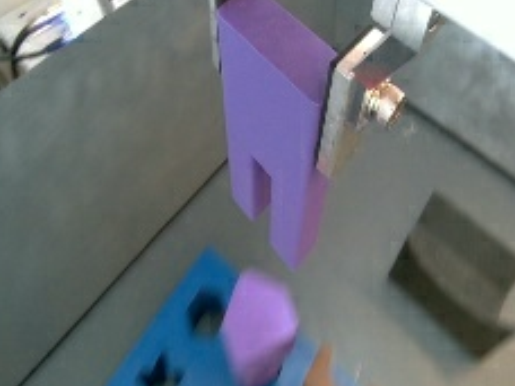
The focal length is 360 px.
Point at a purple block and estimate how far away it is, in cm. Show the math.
Location: (258, 328)
Opposite edges: (225, 323), (291, 345)
Apparent size = √((291 - 225)² + (345 - 323)²) = 70 px
True size ≈ 5.3 cm
Depth = focal length × true size / apparent size = 360 × 5.3 / 70 = 27.3 cm
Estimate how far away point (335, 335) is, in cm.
41.7
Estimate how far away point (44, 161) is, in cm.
39.8
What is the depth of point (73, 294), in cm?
41.8
